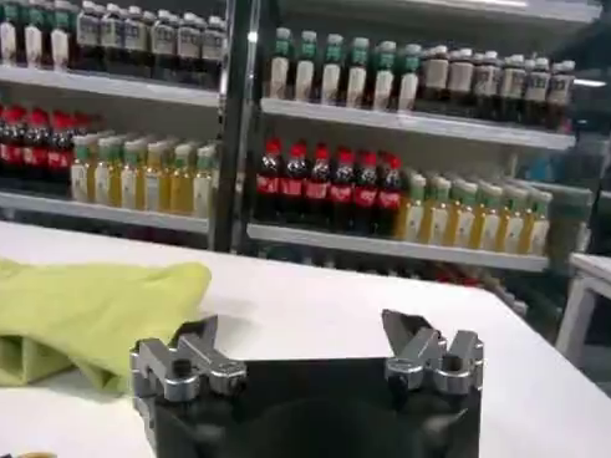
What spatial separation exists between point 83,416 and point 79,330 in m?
0.07

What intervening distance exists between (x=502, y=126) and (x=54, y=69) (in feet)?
4.25

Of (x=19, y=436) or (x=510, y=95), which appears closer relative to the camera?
(x=19, y=436)

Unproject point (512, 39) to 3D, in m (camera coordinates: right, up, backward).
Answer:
(0.654, 0.599, -1.324)

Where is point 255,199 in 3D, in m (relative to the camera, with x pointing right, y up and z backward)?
(-0.147, 0.086, -1.219)

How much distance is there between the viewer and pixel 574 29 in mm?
1214

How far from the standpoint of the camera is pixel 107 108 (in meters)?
1.43

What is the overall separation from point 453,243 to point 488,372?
84.0cm

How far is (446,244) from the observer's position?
123.2 cm

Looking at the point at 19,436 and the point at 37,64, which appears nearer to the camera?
the point at 19,436

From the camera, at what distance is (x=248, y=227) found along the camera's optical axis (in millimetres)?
1181

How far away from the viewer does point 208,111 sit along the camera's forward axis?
4.676 feet

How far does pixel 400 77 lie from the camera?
1.19 meters

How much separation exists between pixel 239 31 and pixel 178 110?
49.8cm

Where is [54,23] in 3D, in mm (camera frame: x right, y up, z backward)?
(-711, 581, -1145)

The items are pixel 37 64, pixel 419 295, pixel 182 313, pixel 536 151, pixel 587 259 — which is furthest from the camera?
pixel 536 151

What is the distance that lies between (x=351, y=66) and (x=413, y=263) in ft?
2.20

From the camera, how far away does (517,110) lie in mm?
1206

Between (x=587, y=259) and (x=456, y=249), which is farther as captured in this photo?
(x=456, y=249)

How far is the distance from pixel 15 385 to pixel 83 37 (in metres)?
1.14

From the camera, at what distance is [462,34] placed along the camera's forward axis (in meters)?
1.32

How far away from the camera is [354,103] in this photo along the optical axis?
1190 millimetres

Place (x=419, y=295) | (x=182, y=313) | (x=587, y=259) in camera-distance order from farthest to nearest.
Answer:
(x=587, y=259), (x=419, y=295), (x=182, y=313)
